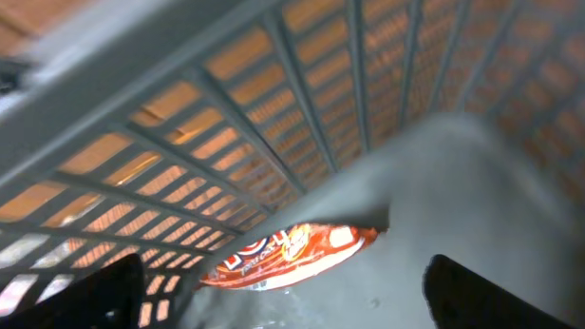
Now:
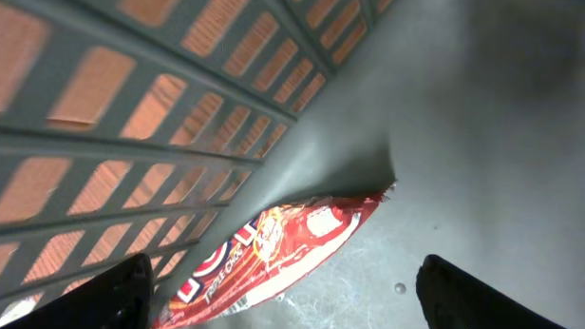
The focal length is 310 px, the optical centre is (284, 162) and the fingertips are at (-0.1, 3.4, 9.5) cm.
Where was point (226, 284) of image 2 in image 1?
[257, 267]
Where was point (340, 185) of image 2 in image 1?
[351, 222]
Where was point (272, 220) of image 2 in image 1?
[301, 231]
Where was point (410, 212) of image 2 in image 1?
[393, 251]
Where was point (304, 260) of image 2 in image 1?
[317, 262]
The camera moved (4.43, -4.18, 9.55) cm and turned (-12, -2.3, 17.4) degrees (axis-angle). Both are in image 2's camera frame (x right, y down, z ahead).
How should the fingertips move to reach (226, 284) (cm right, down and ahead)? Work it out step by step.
Same point in image 1: (257, 267)
Lens distortion: small
Without the rotation = (257, 267) rotated by (12, 2.3, -17.4) degrees = (292, 201)
Shift in y = 201 - 284 = -83 px
Pixels from centre = 201 - 162 = 39 px
Depth = (focal length * move down - pixels from centre * move ahead) / shift = (310 * (-4.18) - 39 * 9.55) / (-83) = (-1295.8 - 372.45) / (-83) = -1668.25 / (-83) = 20.1 cm
Right of the camera = (x - centre x) * depth / focal length = (226 - 284) * 20.1 / 310 = -3.8 cm
Down from the camera = (y - centre y) * depth / focal length = (284 - 162) * 20.1 / 310 = 7.9 cm
Offset = (right, down, depth) - fingertips = (-3.8, 7.9, 20.1) - (-0.1, 3.4, 9.5) = (-3.7, 4.5, 10.6) cm
Between the fingers? no
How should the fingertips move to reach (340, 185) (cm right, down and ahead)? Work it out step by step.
Same point in image 1: (351, 222)
Lens distortion: small
Without the rotation = (351, 222) rotated by (12, 2.3, -17.4) degrees = (368, 133)
Shift in y = 133 - 185 = -52 px
Pixels from centre = 133 - 162 = -29 px
Depth = (focal length * move down - pixels from centre * move ahead) / shift = (310 * (-4.18) - (-29) * 9.55) / (-52) = (-1295.8 - (-276.95)) / (-52) = -1018.85 / (-52) = 19.6 cm
Right of the camera = (x - centre x) * depth / focal length = (340 - 284) * 19.6 / 310 = 3.5 cm
Down from the camera = (y - centre y) * depth / focal length = (185 - 162) * 19.6 / 310 = 1.5 cm
Offset = (right, down, depth) - fingertips = (3.5, 1.5, 19.6) - (-0.1, 3.4, 9.5) = (3.6, -1.9, 10.1) cm
Between the fingers? no
